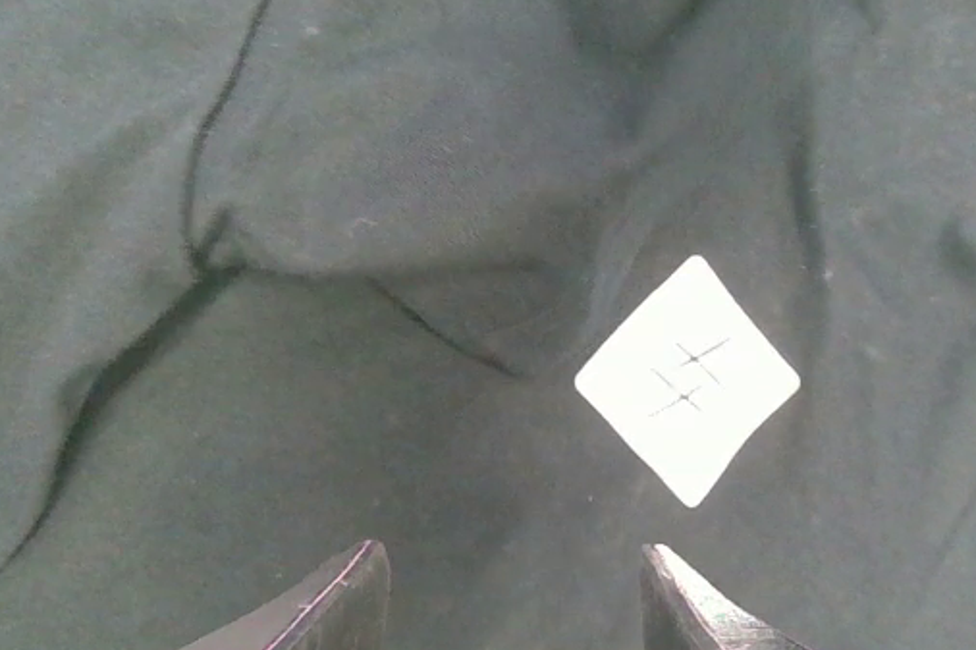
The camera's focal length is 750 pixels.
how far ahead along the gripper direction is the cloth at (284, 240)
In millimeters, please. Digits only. 56
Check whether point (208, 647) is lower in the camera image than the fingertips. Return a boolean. True
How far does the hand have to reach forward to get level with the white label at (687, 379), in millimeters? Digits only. 66
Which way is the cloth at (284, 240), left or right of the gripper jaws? left
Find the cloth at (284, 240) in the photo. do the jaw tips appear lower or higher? Lower
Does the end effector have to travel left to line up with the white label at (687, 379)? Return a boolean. False
